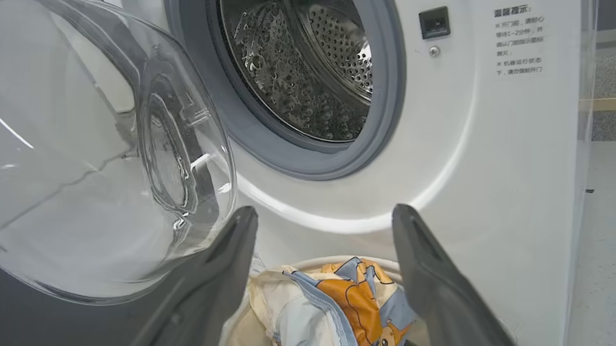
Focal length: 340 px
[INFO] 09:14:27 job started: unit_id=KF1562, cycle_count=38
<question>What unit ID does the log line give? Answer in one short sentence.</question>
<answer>The unit ID in the log line is KF1562.</answer>
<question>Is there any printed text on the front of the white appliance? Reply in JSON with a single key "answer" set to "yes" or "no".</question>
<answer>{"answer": "yes"}</answer>
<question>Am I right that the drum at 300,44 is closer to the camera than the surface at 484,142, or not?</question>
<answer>No</answer>
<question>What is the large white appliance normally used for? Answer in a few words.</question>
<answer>Washing clothes</answer>
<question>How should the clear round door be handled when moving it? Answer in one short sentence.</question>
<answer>Swing it gently on its hinge without forcing it or hitting it with the gripper.</answer>
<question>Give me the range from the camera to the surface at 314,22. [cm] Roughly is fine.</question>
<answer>70</answer>
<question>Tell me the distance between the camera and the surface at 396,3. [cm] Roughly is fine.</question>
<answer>27</answer>
